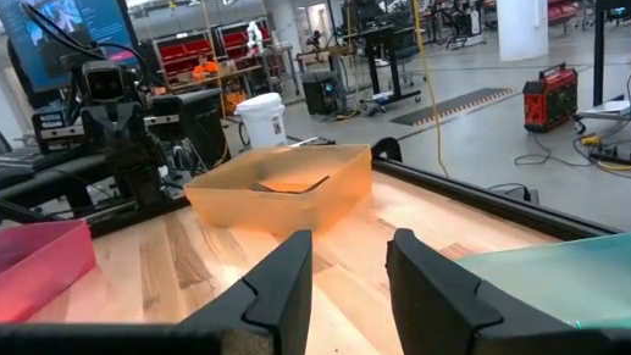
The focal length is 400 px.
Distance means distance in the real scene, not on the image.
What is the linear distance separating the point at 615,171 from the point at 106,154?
2.713 m

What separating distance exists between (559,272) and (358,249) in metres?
0.196

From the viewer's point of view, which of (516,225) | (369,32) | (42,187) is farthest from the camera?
(369,32)

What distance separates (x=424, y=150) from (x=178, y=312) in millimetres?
3102

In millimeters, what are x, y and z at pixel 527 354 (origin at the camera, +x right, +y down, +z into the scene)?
(26, 21, 47)

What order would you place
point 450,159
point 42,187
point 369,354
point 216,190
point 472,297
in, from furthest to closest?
point 450,159 → point 42,187 → point 216,190 → point 369,354 → point 472,297

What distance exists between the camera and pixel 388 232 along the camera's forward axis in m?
0.462

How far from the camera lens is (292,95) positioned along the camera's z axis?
5276 millimetres

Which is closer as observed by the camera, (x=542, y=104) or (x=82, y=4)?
(x=82, y=4)

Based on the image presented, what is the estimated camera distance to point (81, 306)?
470 millimetres

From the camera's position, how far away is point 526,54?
4.766m

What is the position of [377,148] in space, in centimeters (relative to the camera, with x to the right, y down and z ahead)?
(11.4, -5.4, 72.5)

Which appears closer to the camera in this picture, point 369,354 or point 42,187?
point 369,354

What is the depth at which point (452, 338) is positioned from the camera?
0.215 ft

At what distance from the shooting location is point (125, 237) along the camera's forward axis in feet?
2.168

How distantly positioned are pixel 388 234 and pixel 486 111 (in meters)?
4.045

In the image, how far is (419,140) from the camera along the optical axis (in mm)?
3579

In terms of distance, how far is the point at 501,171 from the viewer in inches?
103.42

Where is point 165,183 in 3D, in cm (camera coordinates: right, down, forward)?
(-30.7, 1.2, 79.8)

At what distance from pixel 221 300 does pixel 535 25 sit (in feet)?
18.180

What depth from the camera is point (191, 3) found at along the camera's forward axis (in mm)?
4662

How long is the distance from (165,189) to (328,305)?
517 mm
